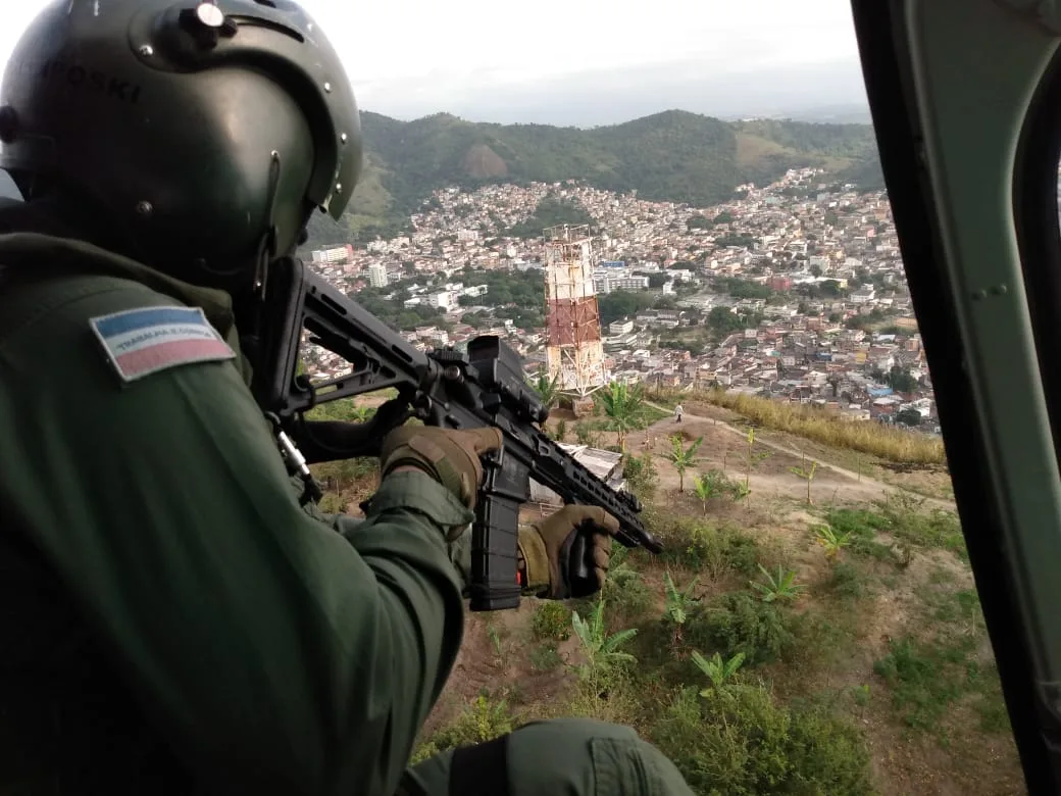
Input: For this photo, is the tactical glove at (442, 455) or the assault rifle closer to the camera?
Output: tactical glove
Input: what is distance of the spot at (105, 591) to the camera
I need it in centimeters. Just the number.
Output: 62.0
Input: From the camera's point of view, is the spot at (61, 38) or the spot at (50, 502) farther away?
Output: spot at (61, 38)
